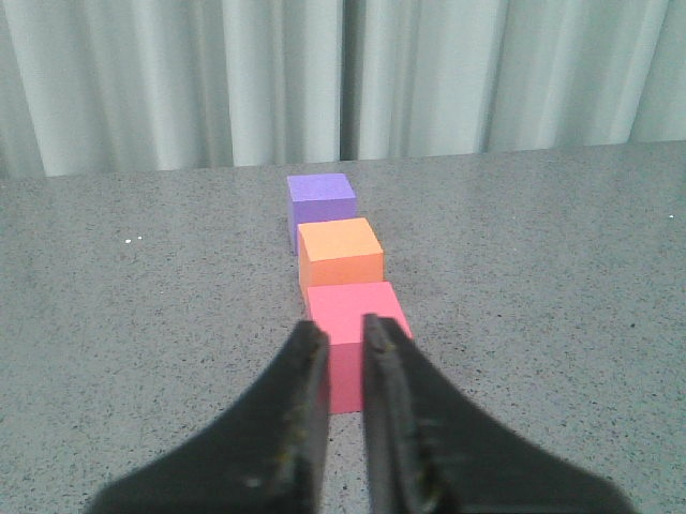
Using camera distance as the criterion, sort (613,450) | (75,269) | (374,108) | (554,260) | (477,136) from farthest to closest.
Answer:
(477,136) > (374,108) > (554,260) > (75,269) > (613,450)

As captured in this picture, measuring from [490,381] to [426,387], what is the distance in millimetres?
317

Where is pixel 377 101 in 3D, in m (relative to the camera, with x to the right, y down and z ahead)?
(0.046, -0.179, 0.712)

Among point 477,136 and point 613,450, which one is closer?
point 613,450

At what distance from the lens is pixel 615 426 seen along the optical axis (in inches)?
13.64

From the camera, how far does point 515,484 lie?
0.194 feet

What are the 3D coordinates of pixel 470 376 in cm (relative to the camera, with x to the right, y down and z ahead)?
(9.1, 10.4, 38.2)

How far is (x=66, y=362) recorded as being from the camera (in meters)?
0.385

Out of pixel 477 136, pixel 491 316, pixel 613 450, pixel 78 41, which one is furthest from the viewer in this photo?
pixel 477 136

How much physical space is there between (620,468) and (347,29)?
568 millimetres

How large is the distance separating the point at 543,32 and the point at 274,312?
1.843 feet

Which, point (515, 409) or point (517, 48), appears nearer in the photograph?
point (515, 409)

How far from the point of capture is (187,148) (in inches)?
27.62

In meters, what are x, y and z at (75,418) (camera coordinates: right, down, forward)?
(-0.173, 0.119, 0.342)

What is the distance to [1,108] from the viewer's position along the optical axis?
65.1cm

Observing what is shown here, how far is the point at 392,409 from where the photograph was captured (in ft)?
0.268

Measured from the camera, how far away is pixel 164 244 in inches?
20.83

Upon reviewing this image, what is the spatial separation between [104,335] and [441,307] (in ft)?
0.893

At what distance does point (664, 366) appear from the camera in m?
0.396

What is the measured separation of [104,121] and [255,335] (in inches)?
16.69

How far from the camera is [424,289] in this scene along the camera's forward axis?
1.552 ft

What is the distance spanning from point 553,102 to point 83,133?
64.5 cm
